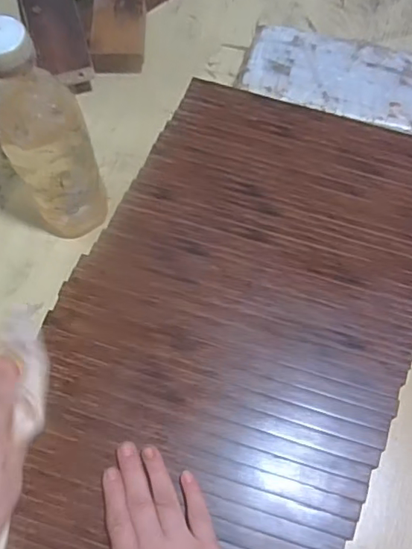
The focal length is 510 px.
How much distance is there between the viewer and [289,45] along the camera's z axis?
23.95 inches

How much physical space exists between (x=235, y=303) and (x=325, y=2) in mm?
470

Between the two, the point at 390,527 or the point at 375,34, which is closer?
the point at 390,527

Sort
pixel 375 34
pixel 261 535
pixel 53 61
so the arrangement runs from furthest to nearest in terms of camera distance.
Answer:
pixel 375 34 > pixel 53 61 > pixel 261 535

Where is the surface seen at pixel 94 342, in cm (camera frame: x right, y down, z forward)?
(-9.7, 6.3, 44.8)

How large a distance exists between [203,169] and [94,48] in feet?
0.749

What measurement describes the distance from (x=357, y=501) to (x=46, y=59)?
56.1 centimetres

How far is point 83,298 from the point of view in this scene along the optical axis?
471 millimetres

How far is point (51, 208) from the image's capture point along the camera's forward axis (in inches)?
20.43

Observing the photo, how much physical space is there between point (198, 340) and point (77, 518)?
0.175 m

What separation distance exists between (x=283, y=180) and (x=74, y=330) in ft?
0.802

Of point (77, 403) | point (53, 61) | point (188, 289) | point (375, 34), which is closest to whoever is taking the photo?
point (77, 403)

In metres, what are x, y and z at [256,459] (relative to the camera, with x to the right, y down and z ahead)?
(0.042, 0.154, 0.400)

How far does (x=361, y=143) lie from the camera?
0.543 metres

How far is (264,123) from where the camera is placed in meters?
0.551

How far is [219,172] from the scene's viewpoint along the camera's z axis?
1.722 feet

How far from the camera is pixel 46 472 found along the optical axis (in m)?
0.396

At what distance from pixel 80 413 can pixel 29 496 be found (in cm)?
7.6

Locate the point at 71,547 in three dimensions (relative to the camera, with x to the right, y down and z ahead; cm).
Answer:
(-10.5, 21.3, 37.0)

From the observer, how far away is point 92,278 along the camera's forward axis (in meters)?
0.479

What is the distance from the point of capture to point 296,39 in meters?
0.612

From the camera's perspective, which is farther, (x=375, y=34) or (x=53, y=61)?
(x=375, y=34)
